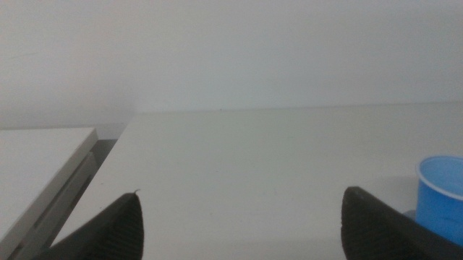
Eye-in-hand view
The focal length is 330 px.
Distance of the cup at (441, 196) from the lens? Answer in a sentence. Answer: The picture puts the cup at (441, 196) at a depth of 277 mm.
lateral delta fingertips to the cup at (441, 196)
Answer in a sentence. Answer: To line the gripper up with the cup at (441, 196), it needs to move 173 mm to the right.
